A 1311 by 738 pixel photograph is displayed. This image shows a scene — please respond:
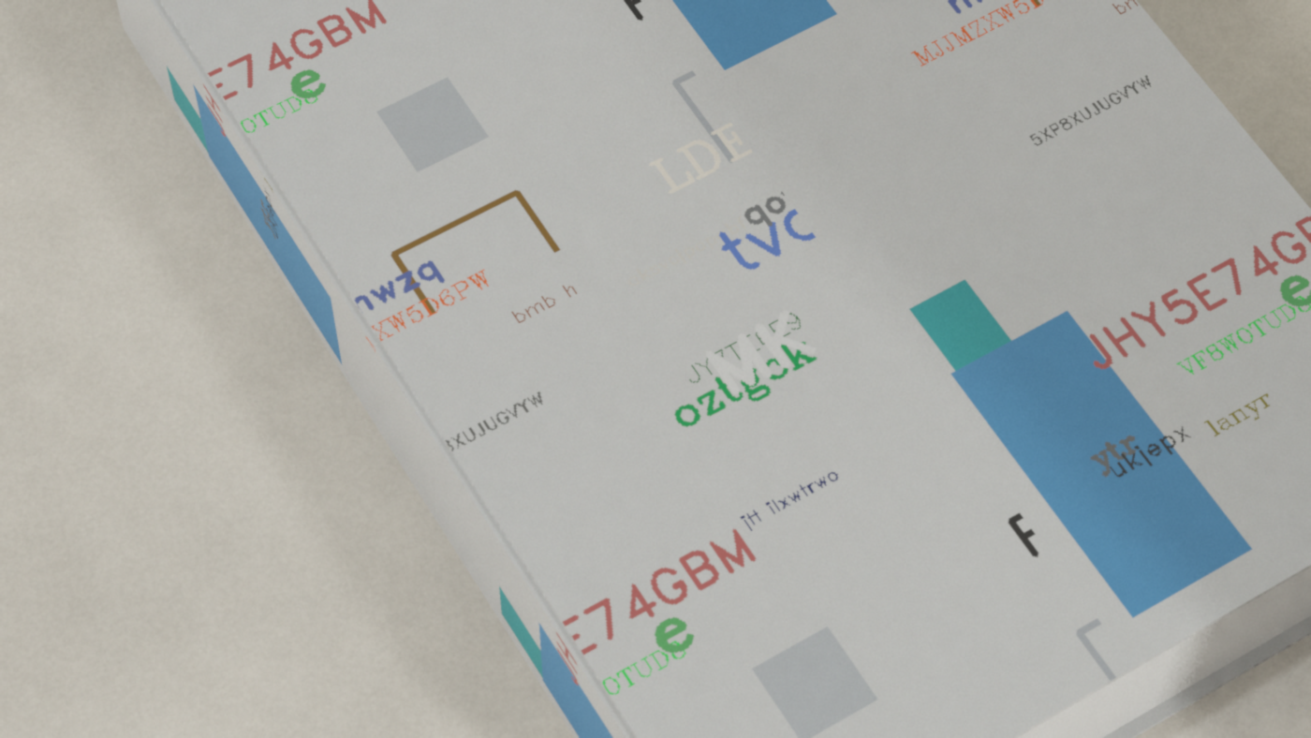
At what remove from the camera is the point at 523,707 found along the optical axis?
0.422 metres

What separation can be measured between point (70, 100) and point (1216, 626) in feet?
0.623

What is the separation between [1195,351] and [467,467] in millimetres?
99

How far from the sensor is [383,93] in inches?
17.16

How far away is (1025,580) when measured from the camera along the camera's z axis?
0.399 meters

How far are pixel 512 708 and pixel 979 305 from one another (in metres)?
0.084

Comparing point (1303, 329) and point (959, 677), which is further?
point (1303, 329)

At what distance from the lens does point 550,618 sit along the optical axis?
0.397 m

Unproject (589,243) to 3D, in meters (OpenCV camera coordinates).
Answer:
(-0.009, -0.017, 0.424)

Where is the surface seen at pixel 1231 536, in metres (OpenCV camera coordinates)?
(0.075, 0.022, 0.402)

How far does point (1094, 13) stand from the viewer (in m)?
0.443

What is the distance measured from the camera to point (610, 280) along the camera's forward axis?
1.381 ft

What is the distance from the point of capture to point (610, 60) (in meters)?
0.439

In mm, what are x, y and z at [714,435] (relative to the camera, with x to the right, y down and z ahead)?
(8, 9, 409)

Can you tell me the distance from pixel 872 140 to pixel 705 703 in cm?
8.8

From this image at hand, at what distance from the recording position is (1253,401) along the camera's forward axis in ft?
1.352

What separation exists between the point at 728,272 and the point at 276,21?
0.076m

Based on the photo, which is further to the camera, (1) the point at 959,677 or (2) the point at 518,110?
(2) the point at 518,110

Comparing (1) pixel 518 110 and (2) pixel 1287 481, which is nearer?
(2) pixel 1287 481

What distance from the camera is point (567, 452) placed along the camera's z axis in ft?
1.338
